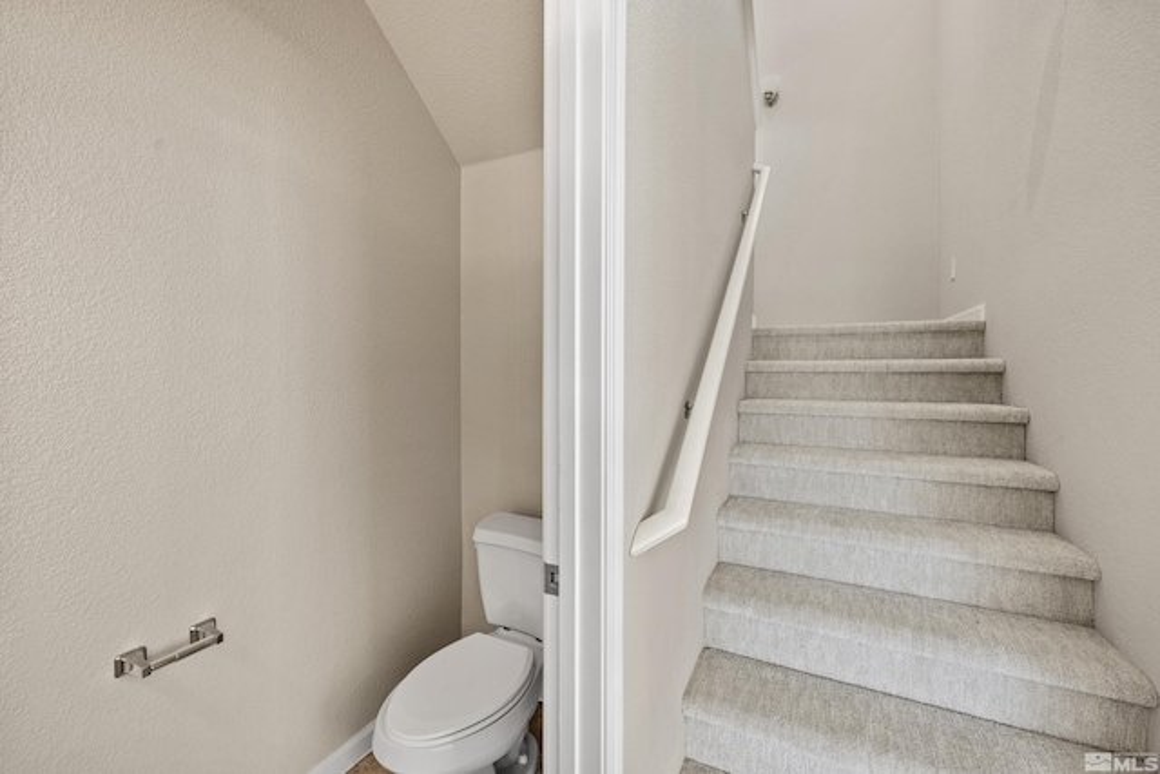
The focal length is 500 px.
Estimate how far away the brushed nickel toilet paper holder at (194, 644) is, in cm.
112.2
